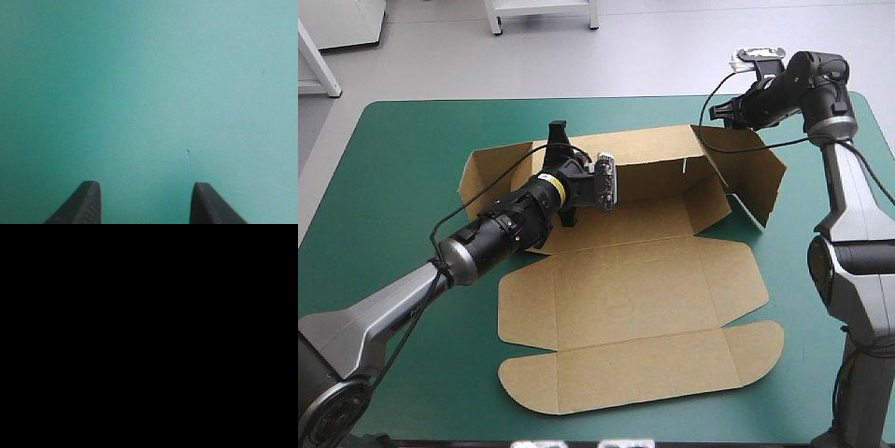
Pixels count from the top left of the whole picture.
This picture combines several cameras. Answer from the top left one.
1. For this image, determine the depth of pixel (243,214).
24.9 cm.
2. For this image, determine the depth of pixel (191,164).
26.0 cm.
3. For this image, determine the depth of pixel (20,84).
29.3 cm.
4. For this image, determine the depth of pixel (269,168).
25.3 cm.
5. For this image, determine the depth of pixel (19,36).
30.3 cm.
